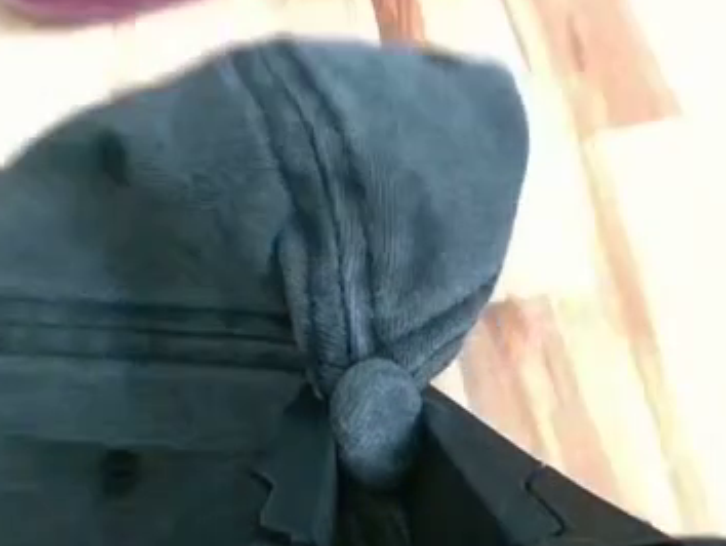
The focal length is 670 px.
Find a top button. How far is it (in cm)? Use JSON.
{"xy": [376, 417], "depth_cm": 8.6}
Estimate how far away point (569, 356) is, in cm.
18.2
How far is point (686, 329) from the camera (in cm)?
18.1
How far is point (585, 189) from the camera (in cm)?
20.1
